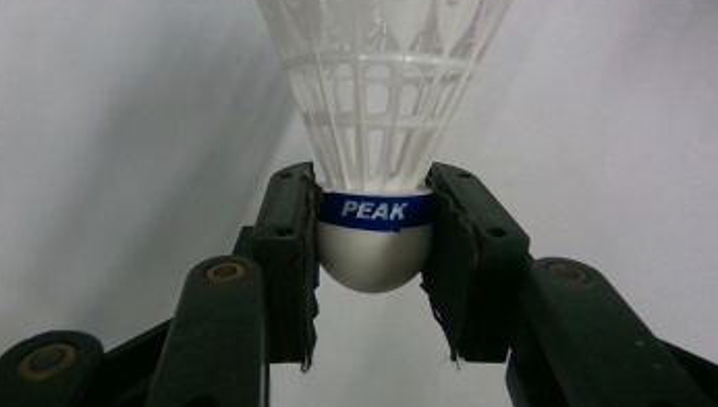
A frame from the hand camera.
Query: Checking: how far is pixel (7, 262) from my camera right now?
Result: Around 16.0 centimetres
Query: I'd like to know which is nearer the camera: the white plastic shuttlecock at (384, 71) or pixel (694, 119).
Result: The white plastic shuttlecock at (384, 71)
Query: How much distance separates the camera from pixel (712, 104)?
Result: Around 20.9 centimetres
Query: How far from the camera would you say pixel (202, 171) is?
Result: Around 17.1 centimetres
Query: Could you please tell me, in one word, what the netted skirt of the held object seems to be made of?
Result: Plastic
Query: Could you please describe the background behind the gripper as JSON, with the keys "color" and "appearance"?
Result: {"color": "light grey", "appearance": "plain with soft shadows"}
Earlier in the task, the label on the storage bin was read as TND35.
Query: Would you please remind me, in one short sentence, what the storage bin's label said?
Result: The storage bin's label said TND35.
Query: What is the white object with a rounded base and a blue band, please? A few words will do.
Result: A badminton shuttlecock
